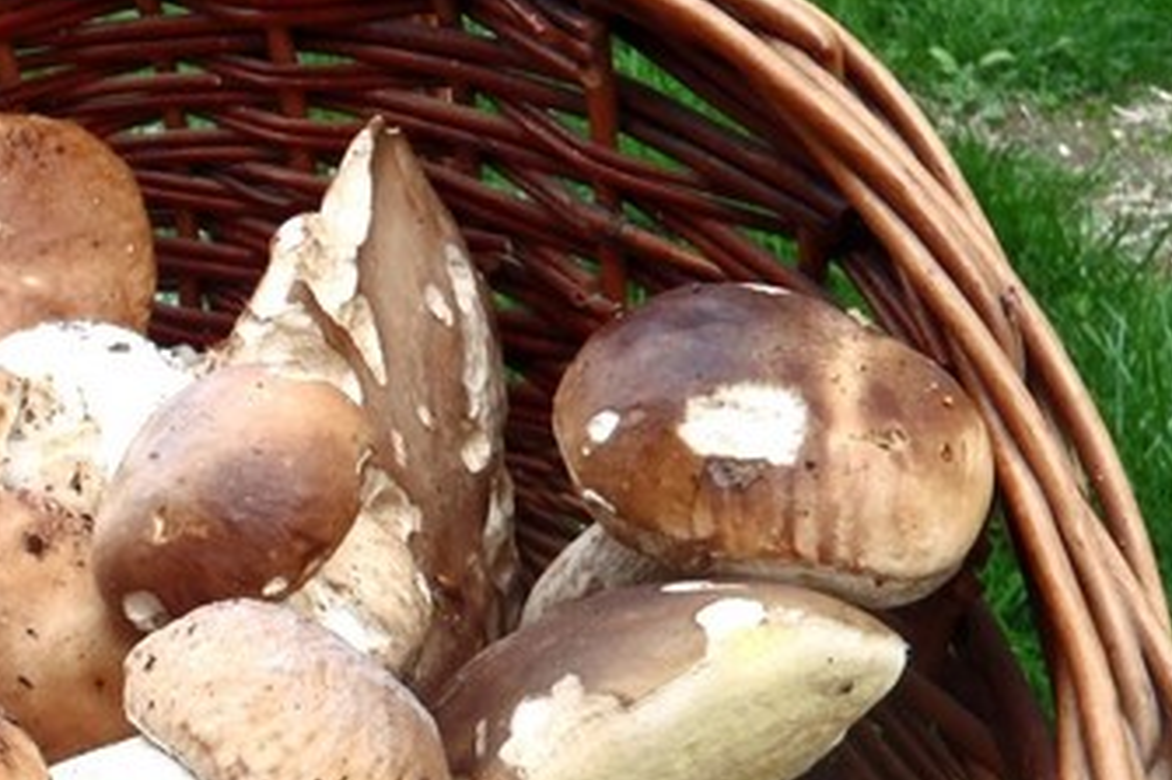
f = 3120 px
Looking at this photo, what's the depth of pixel x=610, y=407?
0.585 m
Any idea how far the porcini mushroom located at x=774, y=442 is from pixel x=690, y=515?
0.020 m
How far does the camera sit from the porcini mushroom located at x=774, y=442?
0.566 m
Has pixel x=239, y=449 got more than 0.28 m of space between it and the camera?
yes
What's the z-distance of pixel x=809, y=438 from the camera?
0.563 m
